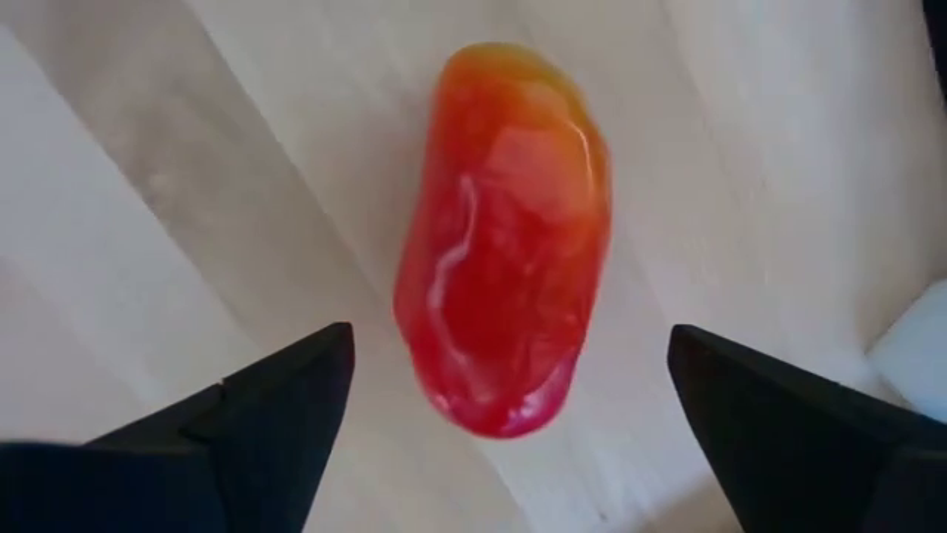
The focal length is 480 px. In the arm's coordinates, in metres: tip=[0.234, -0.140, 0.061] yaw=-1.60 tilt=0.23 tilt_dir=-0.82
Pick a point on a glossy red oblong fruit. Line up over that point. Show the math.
Glossy red oblong fruit: at (508, 236)
Going straight down, the gripper lands at: (497, 317)
Offset right in the picture ≈ 0.003 m
Offset up in the picture ≈ 0.022 m
Picture right, in the arm's axes = (cos(yaw), sin(yaw)) = (cos(-1.60), sin(-1.60)) = (-0.029, -1.000)
Picture up, in the arm's axes = (-sin(yaw), cos(yaw)) = (1.000, -0.029)
Move = offset right × picture right + offset up × picture up = 0.003 × (-0.029, -1.000) + 0.022 × (1.000, -0.029) = (0.022, -0.004) m
New position = tip + move = (0.234, -0.140) + (0.022, -0.004) = (0.256, -0.144) m
Length of the move = √(0.022² + (-0.004)²) = 0.022 m
Lined up to begin with (within 0.02 m)? 0.022 ≥ 0.02, so no
